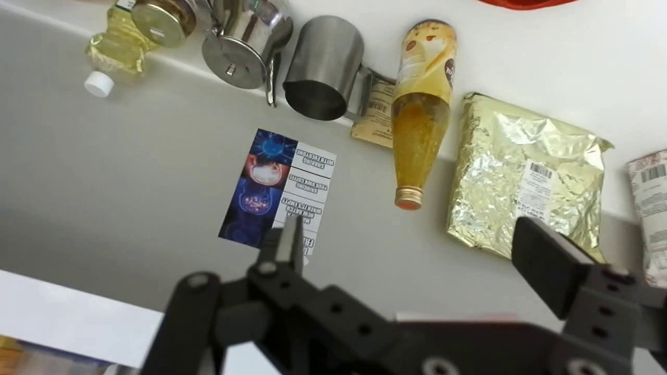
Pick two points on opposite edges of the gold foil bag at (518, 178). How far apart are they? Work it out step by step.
Physical size ≈ 24.9 cm
Endpoints: (455, 170), (601, 190)
Size in the image = √((601 − 455)² + (190 − 170)²) = 147 px
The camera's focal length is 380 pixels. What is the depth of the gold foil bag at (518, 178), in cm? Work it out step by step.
Depth = focal length × physical size ÷ size in the image = 380 × 24.9 ÷ 147 = 64.4 cm
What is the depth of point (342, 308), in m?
0.091
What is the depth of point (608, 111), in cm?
59.2
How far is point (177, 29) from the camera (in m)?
0.502
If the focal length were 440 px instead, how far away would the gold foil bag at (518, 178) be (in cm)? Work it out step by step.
Depth = focal length × physical size ÷ size in the image = 440 × 24.9 ÷ 147 = 74.5 cm
